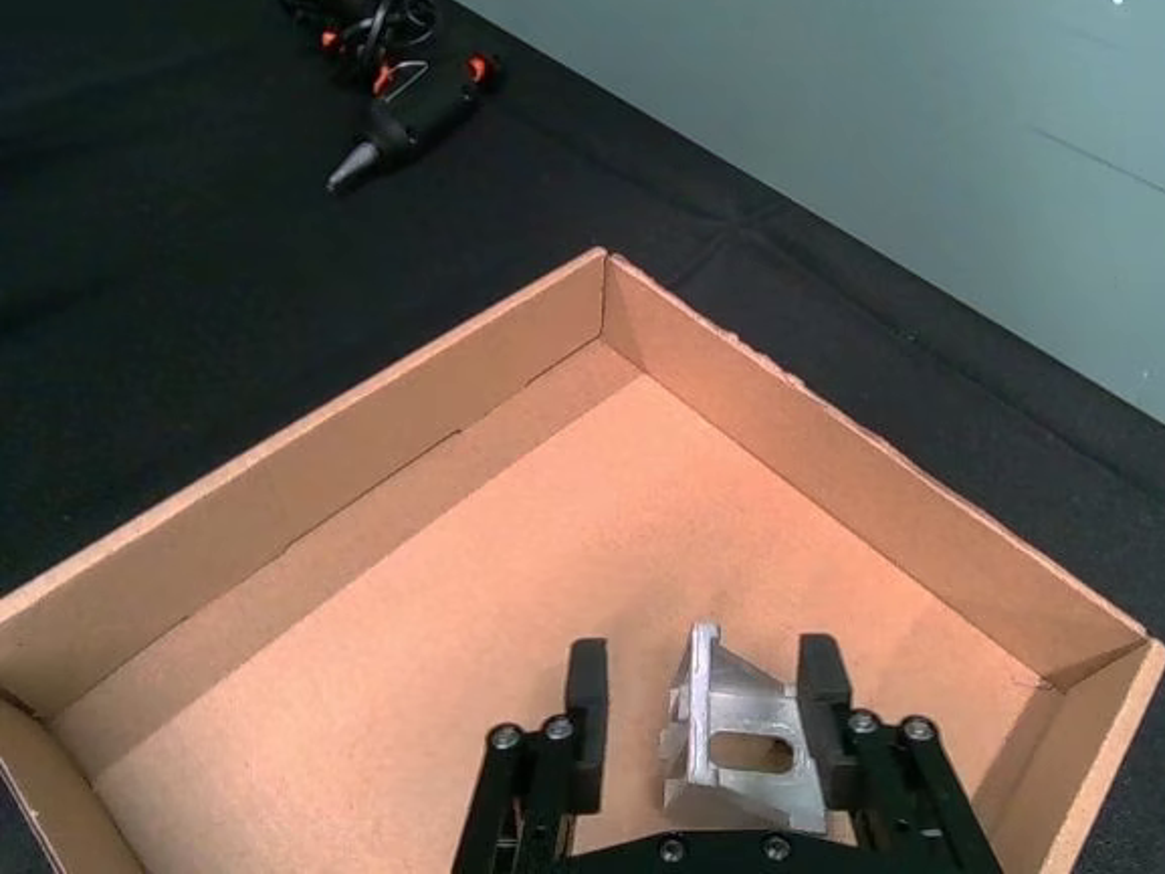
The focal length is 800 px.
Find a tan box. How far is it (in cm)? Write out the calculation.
Pixel: (275, 667)
Endpoints: (63, 563), (1052, 563)
Apparent size = 1052 - 63 = 989 px
Physical size ~ 24.2 cm
Depth = focal length * physical size / apparent size = 800 * 24.2 / 989 = 19.6 cm
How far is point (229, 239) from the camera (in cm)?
31.1
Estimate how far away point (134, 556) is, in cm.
18.7
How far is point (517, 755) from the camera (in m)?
0.13
